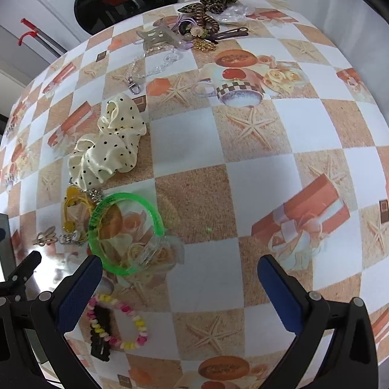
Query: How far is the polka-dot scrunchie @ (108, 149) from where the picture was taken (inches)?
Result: approx. 5.4 in
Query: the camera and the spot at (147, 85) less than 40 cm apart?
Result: yep
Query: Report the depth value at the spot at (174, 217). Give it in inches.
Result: approx. 6.3 in
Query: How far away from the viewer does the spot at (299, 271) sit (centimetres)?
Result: approx. 13.3 cm
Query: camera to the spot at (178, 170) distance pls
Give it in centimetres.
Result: approx. 16.6 cm
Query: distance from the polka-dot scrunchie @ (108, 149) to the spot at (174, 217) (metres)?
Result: approx. 0.082 m
